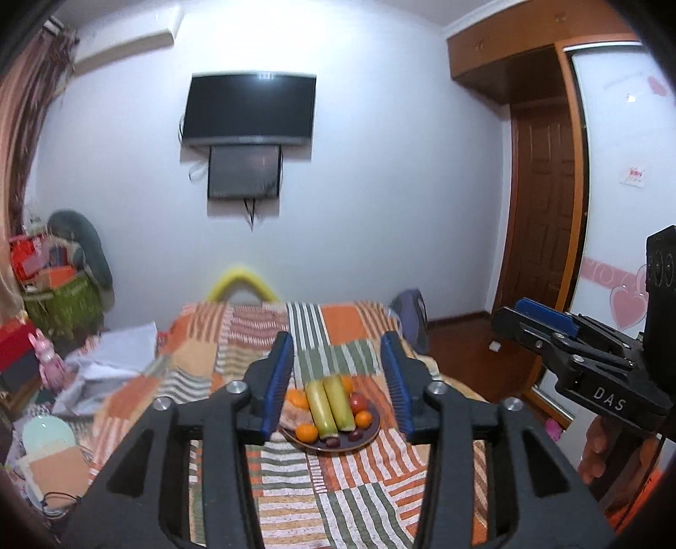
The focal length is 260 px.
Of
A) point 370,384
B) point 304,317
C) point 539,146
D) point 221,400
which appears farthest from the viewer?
point 539,146

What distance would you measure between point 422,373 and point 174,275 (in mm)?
1577

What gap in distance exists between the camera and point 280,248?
147.5 cm

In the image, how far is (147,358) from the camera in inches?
24.99

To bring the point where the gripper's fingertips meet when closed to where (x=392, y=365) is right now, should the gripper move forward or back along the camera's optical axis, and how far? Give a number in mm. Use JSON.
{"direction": "back", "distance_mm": 37}

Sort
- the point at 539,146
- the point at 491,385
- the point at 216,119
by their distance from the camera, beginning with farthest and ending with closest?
1. the point at 539,146
2. the point at 491,385
3. the point at 216,119

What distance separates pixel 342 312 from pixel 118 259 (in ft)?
4.590

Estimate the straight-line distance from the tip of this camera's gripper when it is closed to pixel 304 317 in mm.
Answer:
678

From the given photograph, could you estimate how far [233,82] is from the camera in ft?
3.453

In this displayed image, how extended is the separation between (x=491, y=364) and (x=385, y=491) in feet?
5.296

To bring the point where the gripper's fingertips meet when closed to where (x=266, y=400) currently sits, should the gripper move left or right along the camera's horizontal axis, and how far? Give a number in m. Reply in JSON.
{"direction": "left", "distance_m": 0.022}

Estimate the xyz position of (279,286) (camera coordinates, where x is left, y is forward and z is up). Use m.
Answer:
(0.360, 1.532, -0.081)

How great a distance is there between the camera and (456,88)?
4.946 feet

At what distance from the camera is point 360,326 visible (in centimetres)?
75.3

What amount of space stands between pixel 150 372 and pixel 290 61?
1.664 metres

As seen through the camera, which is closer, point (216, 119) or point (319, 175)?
point (216, 119)

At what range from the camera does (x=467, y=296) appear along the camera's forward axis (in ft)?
6.799

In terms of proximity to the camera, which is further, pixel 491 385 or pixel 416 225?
pixel 416 225

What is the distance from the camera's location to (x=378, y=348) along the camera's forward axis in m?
0.676

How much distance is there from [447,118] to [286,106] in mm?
1176

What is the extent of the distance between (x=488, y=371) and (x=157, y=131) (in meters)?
2.538

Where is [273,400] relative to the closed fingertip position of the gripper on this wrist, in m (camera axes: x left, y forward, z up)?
(0.021, -0.057, -0.006)

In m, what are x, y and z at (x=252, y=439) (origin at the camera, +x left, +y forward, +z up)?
(0.026, 0.062, -0.049)

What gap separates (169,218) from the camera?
3.993 feet

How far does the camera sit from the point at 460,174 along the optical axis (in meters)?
1.713

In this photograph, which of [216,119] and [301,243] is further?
[301,243]

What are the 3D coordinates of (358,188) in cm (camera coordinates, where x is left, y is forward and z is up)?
(-11.5, 151.3, 51.0)
